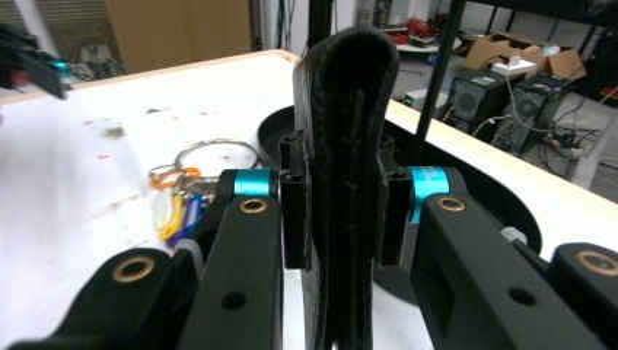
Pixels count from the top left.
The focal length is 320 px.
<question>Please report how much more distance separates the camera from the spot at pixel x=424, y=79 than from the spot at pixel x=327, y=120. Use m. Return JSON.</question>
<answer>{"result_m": 2.368}</answer>
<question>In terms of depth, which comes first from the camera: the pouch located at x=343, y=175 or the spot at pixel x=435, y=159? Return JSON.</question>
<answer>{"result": "pouch located at x=343, y=175"}</answer>
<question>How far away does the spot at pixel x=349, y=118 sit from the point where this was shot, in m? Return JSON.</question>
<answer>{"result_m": 0.079}</answer>
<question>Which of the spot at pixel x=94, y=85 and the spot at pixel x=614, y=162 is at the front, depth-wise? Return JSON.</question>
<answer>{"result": "spot at pixel x=94, y=85"}</answer>
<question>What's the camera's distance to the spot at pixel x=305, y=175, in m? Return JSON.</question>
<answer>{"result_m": 0.083}</answer>
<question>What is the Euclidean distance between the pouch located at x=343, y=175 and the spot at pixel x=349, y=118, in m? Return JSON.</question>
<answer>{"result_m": 0.015}</answer>
